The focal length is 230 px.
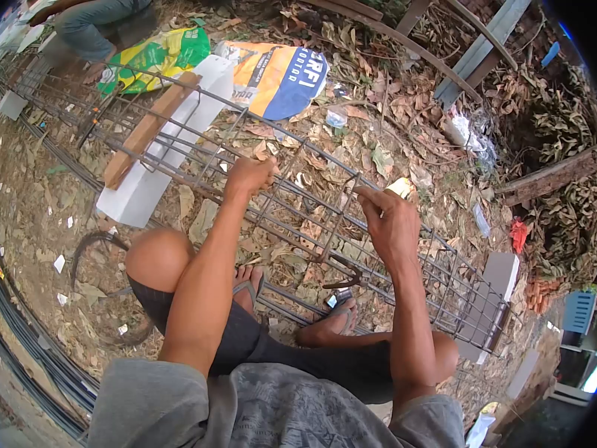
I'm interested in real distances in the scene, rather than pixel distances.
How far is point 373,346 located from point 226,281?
1.188 feet

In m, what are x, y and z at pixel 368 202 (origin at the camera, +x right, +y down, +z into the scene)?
(0.113, -0.035, 0.355)

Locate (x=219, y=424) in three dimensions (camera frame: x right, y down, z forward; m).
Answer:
(-0.073, 0.198, 0.151)

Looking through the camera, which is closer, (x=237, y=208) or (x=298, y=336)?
(x=237, y=208)

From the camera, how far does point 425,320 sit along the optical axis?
0.303m

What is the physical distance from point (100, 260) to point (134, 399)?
2.205 feet

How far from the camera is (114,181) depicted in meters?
0.410

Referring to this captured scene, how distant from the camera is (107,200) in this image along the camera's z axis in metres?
0.430

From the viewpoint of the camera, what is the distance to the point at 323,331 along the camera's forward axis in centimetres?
62.9

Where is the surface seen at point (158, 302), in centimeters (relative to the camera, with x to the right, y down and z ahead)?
(-21.6, 12.1, 29.3)

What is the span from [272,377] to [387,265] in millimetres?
270

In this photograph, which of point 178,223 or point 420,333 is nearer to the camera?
point 420,333

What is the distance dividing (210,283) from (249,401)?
0.175 meters

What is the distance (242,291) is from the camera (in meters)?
0.646

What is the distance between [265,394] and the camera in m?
0.256

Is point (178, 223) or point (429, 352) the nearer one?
point (429, 352)

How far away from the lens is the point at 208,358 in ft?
0.811

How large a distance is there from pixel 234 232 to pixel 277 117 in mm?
545

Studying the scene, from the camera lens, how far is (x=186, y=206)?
679 millimetres

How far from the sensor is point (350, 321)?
724 millimetres

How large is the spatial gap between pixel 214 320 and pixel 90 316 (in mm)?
699
